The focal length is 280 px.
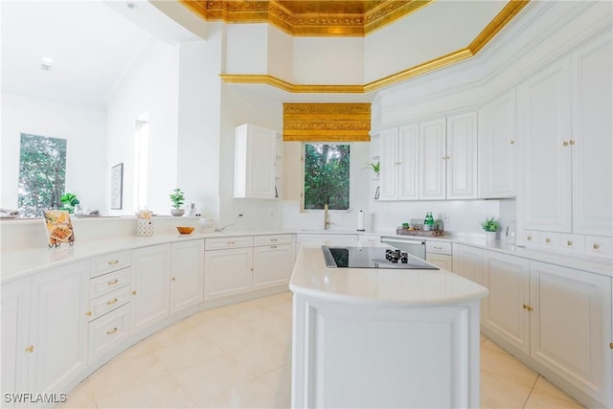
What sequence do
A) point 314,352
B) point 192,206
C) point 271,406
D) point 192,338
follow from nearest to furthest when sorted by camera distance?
point 314,352
point 271,406
point 192,338
point 192,206

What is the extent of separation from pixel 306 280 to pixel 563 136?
7.25 feet

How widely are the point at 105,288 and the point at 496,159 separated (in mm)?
3712

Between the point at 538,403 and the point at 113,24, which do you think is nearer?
the point at 538,403

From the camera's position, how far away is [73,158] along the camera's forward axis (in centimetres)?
624

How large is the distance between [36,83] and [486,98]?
7948 mm

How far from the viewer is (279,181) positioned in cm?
445

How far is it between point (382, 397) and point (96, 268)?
195 cm

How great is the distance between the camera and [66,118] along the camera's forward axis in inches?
245

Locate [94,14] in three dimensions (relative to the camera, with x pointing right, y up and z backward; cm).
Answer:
(-290, 259, -383)

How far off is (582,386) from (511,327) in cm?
59

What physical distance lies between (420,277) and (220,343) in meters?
1.92

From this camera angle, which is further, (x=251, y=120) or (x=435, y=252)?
(x=251, y=120)

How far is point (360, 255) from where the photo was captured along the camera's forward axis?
1.88 meters

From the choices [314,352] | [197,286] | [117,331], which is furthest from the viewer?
[197,286]

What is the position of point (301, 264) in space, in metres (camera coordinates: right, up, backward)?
(-0.03, -0.33, -1.55)

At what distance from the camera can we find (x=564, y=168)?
2.03 metres

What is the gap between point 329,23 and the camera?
4.32 m

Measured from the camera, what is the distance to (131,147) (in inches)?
211

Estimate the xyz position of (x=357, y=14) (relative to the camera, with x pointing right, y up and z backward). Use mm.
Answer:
(782, 2895, -4281)

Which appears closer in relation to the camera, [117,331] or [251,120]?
[117,331]

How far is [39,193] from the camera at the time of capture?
5.85m

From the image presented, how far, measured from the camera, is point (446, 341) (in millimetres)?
1112
